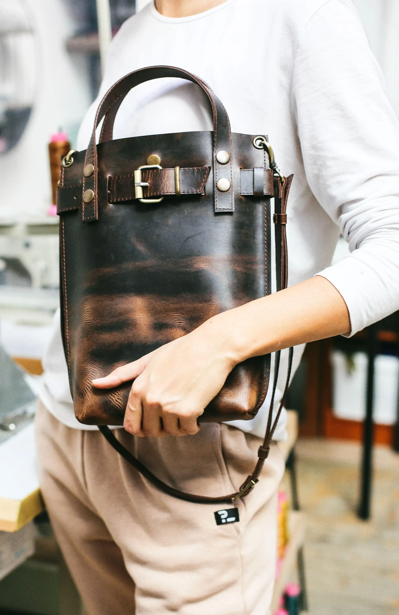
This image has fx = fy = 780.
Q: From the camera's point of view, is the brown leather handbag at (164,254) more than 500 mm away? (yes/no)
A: Yes.
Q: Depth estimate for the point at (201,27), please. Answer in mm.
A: Roughly 855 mm.
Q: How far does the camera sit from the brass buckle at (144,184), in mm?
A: Roughly 773 mm.
